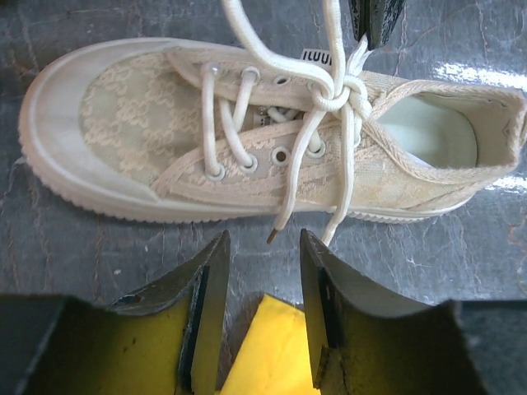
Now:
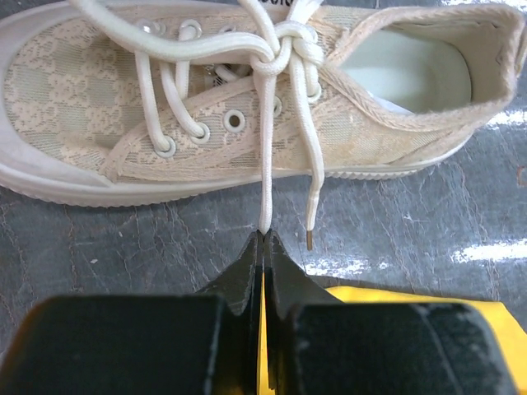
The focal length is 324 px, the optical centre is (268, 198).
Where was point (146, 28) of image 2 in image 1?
[214, 68]
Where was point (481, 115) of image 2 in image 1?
[490, 176]
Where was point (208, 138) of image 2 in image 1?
[255, 169]
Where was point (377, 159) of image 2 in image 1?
[398, 203]
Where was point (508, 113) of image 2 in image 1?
[504, 177]
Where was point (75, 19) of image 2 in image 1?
[151, 54]
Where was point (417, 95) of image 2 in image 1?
[431, 152]
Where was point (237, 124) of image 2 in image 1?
[283, 159]
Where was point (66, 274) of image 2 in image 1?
[88, 282]
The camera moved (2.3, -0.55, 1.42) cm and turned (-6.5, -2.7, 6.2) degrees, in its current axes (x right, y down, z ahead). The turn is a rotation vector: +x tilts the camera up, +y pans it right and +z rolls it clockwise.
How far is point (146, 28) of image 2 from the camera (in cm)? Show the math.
Same point in image 1: (214, 68)
Lens distortion: small
Without the rotation = (214, 68) rotated by (6.5, 2.7, -6.2) degrees = (211, 31)
Shift in x = 211 - 146 = 65 px
Pixels from centre = 211 - 268 = -57 px
Depth = (focal length * move right - pixels from centre * move ahead) / shift = (324 * 2.3 - (-57) * 1.42) / 65 = (745.2 - (-80.94)) / 65 = 826.14 / 65 = 12.7 cm
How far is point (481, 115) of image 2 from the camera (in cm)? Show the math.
Same point in image 1: (490, 176)
Lens distortion: small
Without the rotation = (490, 176) rotated by (6.5, 2.7, -6.2) degrees = (512, 111)
Shift in x = 512 - 481 = 31 px
Pixels from centre = 512 - 268 = 244 px
Depth = (focal length * move right - pixels from centre * move ahead) / shift = (324 * 2.3 - 244 * 1.42) / 31 = (745.2 - 346.48) / 31 = 398.72 / 31 = 12.9 cm
